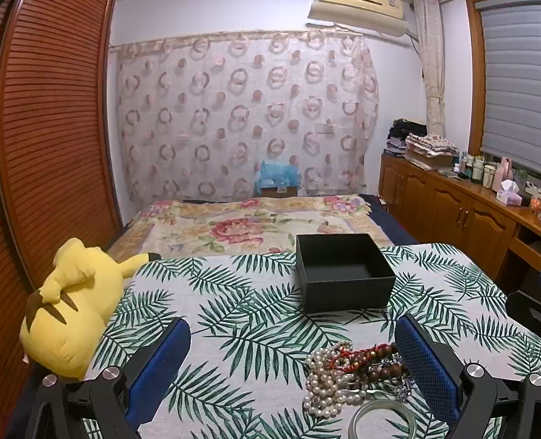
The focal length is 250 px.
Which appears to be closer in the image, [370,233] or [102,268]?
[102,268]

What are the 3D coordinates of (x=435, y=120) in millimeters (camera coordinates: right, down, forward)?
(1372, -899, 1732)

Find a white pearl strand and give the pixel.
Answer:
(328,383)

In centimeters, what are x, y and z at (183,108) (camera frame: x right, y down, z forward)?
(-74.1, -94.4, 191.9)

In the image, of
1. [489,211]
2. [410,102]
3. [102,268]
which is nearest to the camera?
[102,268]

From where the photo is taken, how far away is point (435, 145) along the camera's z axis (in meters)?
1.510

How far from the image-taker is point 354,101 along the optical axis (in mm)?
1987

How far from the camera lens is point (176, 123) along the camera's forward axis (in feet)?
6.434

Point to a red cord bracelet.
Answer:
[349,358]

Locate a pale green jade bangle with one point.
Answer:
[382, 428]

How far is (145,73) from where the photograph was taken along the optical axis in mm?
1746

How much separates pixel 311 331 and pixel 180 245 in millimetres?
934

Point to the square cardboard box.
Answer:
(345, 274)

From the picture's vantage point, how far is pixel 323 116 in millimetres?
2048

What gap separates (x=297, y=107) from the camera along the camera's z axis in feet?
6.638

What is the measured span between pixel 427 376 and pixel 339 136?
2257 millimetres

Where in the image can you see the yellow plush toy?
(73, 309)

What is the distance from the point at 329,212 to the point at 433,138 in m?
1.140

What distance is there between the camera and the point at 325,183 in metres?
2.254

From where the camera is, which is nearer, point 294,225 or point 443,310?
point 443,310

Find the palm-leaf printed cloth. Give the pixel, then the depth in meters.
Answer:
[228,428], 0.183 meters

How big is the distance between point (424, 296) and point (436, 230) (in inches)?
57.42

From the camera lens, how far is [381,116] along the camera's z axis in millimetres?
2071
